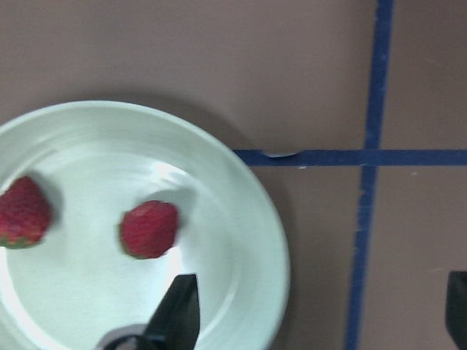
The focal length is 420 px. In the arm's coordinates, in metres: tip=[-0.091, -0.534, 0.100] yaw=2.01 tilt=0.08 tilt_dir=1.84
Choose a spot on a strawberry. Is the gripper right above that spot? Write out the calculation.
Strawberry: pixel (24, 210)
Where the gripper would land: (302, 213)
Gap right in the image ≈ -0.149 m
Gap up in the image ≈ 0.012 m
Image right, in the arm's axes = (cos(yaw), sin(yaw)) = (cos(2.01), sin(2.01)) = (-0.425, 0.905)
Image up, in the arm's axes = (-sin(yaw), cos(yaw)) = (-0.905, -0.425)
Move = gap right × image right + gap up × image up = -0.149 × (-0.425, 0.905) + 0.012 × (-0.905, -0.425) = (0.052, -0.140) m
New position = tip + move = (-0.091, -0.534) + (0.052, -0.140) = (-0.039, -0.674) m
Distance to move = √(0.052² + (-0.140)²) = 0.149 m
Lined up (within 0.02 m)? 0.149 ≥ 0.02, so no
